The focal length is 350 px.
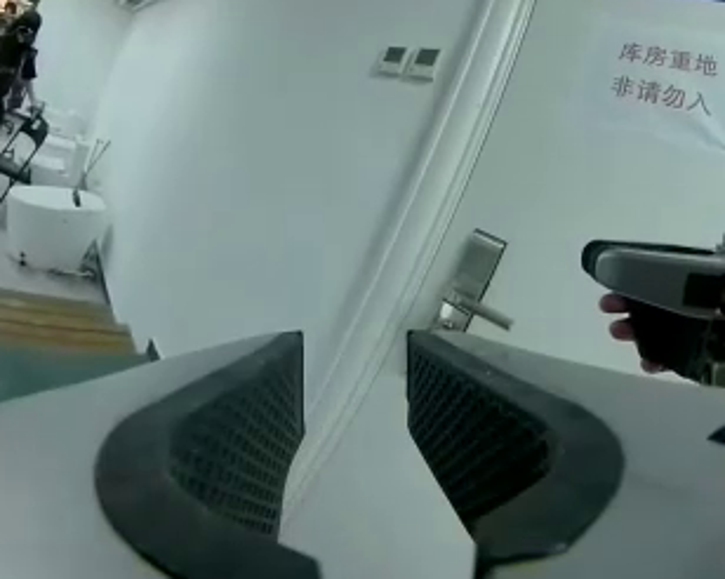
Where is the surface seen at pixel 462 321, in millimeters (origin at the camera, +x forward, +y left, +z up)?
(704, -192, -66)

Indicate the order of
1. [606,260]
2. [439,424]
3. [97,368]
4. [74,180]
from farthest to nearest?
1. [74,180]
2. [97,368]
3. [606,260]
4. [439,424]

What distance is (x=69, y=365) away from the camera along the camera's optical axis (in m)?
1.363

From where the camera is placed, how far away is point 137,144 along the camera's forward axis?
7.194ft

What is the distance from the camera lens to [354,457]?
855mm

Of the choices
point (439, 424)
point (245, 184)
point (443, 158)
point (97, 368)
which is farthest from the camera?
point (97, 368)

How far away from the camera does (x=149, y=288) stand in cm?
168.9

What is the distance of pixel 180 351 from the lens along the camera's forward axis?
4.627 ft

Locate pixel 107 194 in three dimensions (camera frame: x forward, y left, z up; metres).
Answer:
(2.564, 2.169, 0.667)

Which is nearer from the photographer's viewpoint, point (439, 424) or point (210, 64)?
point (439, 424)

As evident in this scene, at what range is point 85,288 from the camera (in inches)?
87.56

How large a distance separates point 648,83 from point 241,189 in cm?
123.0

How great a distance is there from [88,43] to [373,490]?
17.841 feet

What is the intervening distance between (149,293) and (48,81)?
4.032 m

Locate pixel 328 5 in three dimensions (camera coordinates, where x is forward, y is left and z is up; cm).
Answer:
(99.8, 12.5, 100.4)

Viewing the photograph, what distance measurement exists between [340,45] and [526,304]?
93.7cm

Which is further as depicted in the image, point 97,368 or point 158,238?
point 158,238

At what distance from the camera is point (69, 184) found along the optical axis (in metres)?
2.583

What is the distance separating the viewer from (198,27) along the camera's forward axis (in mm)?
1806

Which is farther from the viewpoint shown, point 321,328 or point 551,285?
point 321,328

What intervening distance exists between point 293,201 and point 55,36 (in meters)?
4.851

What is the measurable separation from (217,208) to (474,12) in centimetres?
113.2

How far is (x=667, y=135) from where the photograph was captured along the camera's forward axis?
46.2 centimetres
